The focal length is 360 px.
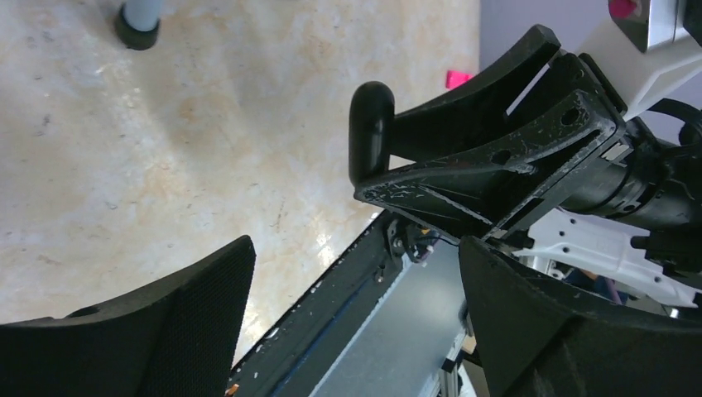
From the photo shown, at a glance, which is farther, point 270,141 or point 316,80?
point 316,80

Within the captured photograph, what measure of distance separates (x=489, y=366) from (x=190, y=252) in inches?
8.28

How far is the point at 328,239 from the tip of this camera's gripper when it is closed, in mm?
229

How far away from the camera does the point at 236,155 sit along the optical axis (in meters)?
0.263

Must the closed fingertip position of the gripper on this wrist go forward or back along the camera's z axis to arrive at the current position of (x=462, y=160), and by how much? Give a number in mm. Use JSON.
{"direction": "forward", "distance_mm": 30}

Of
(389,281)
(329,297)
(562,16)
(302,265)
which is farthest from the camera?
(562,16)

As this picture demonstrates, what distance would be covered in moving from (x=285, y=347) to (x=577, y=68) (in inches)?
13.02

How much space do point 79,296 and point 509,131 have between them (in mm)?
264

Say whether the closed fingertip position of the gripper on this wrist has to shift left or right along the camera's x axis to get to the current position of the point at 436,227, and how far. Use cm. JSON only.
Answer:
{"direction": "right", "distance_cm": 4.7}

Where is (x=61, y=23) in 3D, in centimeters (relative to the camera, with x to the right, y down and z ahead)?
(-14.0, -8.3, 16.8)

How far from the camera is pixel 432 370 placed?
29.86 inches

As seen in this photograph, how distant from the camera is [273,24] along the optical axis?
263mm

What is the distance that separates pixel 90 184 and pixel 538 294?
8.58 inches

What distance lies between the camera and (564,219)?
0.418 meters

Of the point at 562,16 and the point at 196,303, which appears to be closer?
the point at 196,303

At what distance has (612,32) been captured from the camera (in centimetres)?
17.1

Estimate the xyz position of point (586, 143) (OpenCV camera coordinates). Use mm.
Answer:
(98, -23, 151)

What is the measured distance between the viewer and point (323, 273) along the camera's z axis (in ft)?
1.269

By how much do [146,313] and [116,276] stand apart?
6.87 inches

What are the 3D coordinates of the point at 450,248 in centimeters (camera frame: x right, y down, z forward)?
(17.9, 9.5, 68.2)

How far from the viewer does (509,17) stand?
0.586m

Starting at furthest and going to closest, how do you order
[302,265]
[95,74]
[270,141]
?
[302,265]
[270,141]
[95,74]

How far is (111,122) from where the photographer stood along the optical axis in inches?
7.61

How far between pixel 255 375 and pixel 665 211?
1.106 feet

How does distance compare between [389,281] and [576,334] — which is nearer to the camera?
[576,334]

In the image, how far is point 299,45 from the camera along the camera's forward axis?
11.33 inches

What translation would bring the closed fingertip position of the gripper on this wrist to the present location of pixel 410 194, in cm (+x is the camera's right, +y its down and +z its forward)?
(3.0, -2.1, 5.0)
